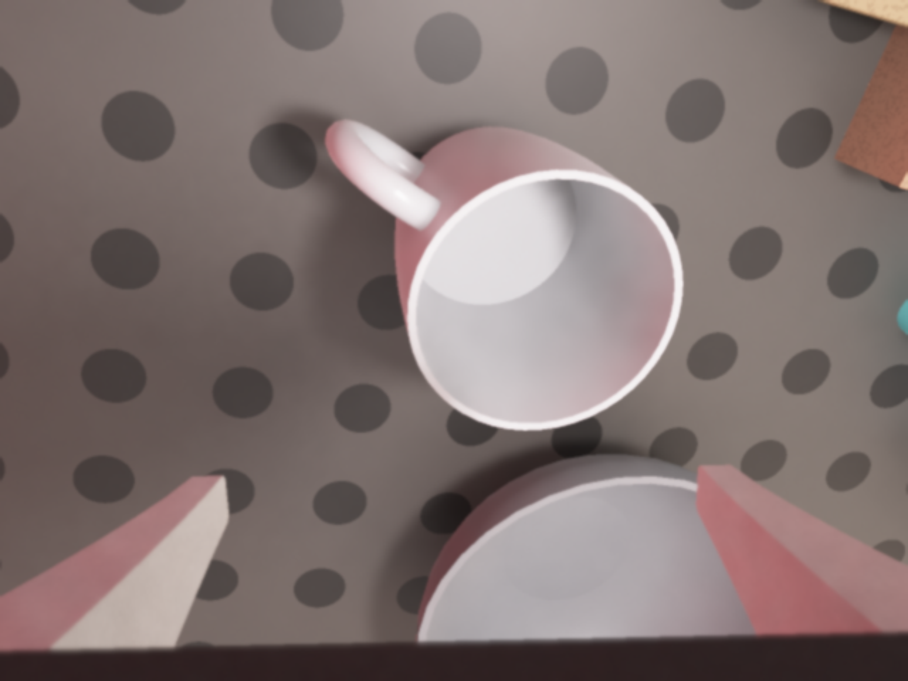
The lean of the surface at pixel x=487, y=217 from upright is 90 degrees.
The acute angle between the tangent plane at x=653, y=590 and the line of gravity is 55 degrees.
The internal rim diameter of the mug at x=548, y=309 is 75 mm.
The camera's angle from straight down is 28 degrees.
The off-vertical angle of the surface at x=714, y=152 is 90 degrees.
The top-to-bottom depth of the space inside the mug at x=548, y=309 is 77 mm.
